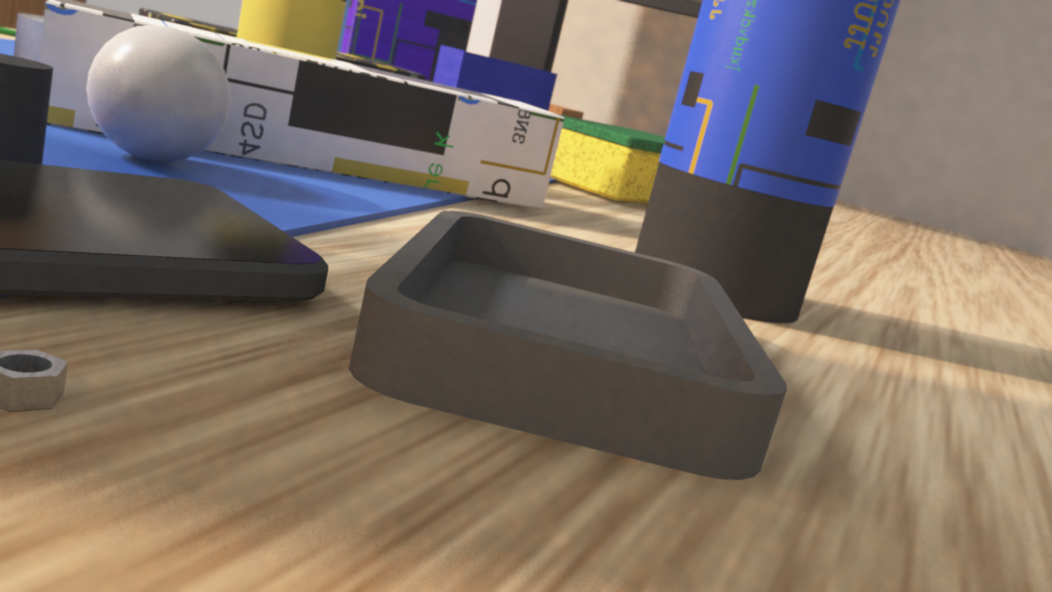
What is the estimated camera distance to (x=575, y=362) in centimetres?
15.9

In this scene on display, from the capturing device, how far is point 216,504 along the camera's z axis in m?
0.12

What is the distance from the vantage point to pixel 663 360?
0.22 metres

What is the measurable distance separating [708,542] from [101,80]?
234mm

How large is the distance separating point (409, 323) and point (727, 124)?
16.4cm

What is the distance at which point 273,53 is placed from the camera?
1.125 feet

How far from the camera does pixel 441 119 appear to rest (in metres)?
0.38

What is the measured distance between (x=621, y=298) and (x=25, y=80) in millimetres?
165

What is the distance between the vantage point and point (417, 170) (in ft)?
1.24

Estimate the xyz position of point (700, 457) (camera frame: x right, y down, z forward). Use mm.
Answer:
(30, 28, 161)

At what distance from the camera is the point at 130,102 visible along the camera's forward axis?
0.28 meters

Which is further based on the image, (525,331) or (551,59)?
(551,59)

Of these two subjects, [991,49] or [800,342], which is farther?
[991,49]

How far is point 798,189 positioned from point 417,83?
15.8cm

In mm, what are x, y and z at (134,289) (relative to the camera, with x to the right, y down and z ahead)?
(-72, -1, 171)

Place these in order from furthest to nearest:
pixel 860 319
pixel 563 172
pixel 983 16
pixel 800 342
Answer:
1. pixel 983 16
2. pixel 563 172
3. pixel 860 319
4. pixel 800 342

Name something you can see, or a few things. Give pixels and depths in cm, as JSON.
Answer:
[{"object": "box", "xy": [331, 113], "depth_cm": 35.8}, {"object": "nut", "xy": [31, 385], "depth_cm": 12.6}]

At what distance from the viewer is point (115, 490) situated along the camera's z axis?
0.371 feet
